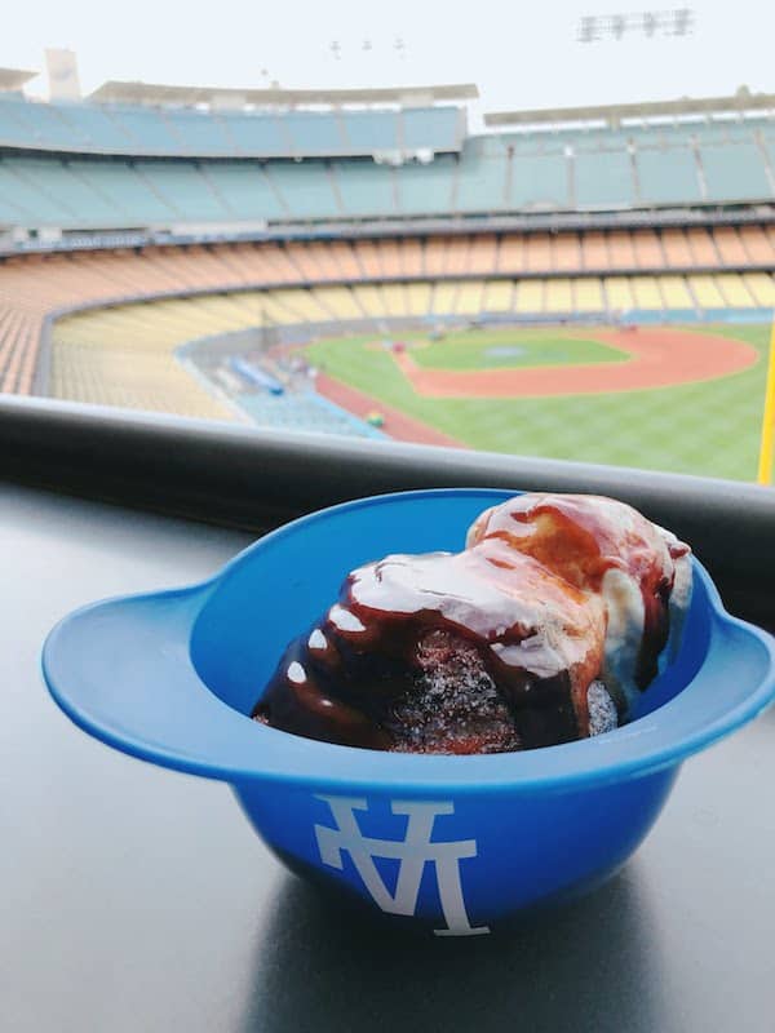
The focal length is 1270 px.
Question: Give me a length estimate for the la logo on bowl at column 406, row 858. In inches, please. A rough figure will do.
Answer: 2 inches

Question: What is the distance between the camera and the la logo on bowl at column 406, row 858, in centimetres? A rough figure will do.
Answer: 26 centimetres

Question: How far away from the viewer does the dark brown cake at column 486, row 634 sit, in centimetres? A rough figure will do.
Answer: 27 centimetres

